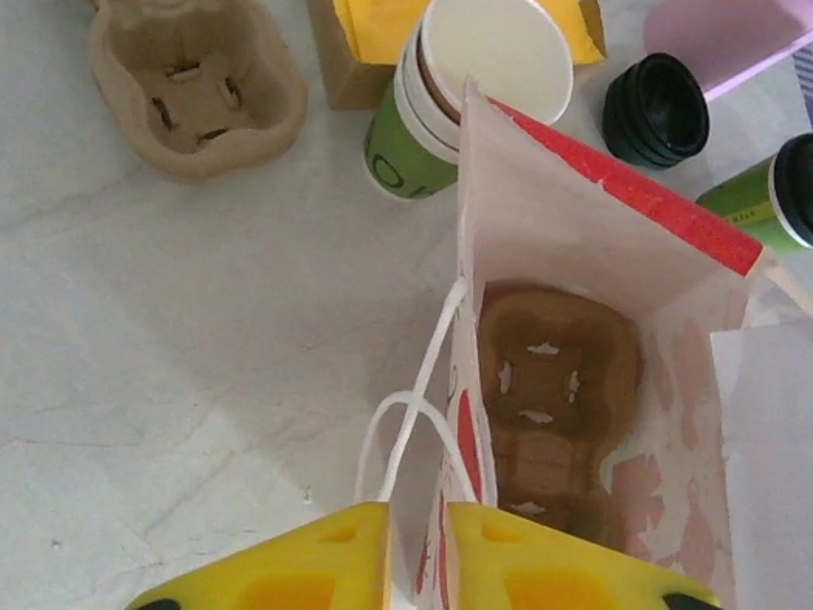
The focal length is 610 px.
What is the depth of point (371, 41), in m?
0.403
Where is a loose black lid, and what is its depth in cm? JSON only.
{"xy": [657, 107], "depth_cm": 50.8}
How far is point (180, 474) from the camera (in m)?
0.351
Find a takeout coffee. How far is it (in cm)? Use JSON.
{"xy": [792, 197], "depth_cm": 43.5}
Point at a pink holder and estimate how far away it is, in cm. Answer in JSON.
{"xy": [771, 0], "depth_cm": 45.6}
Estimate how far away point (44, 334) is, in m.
0.336
